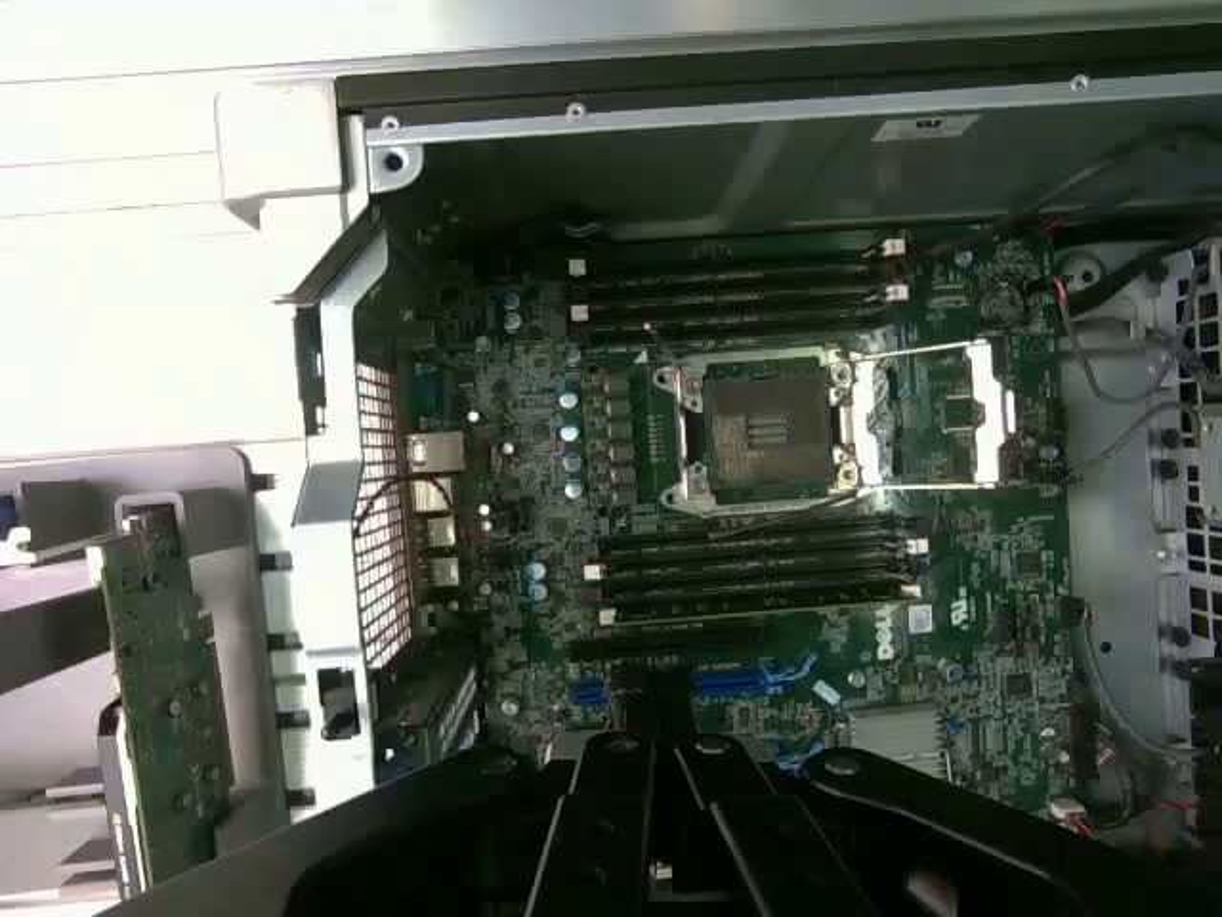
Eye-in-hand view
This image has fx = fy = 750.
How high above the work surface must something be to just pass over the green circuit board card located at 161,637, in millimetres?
Approx. 79 mm
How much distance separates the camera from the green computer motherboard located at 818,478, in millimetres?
Approx. 351 mm
